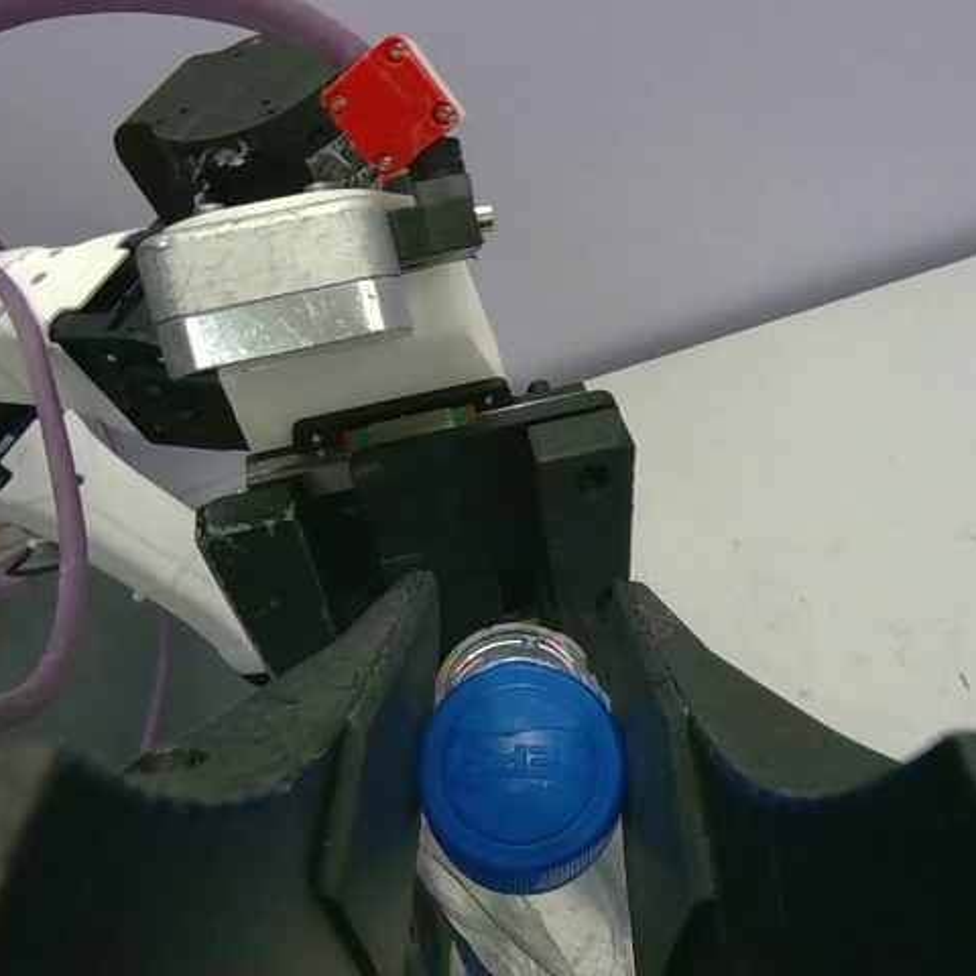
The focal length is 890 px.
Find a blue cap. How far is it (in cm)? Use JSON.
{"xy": [519, 747], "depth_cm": 11.2}
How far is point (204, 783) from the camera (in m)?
0.06
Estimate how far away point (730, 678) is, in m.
0.10
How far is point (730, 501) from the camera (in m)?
0.74
